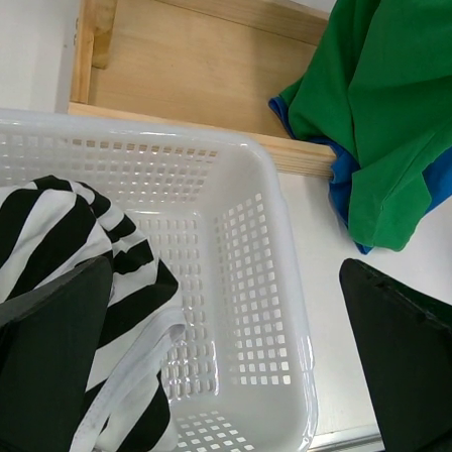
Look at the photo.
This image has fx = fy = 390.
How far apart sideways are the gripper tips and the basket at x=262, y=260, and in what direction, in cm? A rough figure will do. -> 3 cm to the right, roughly.
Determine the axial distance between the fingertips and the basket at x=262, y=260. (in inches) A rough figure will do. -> Close to 4 in.
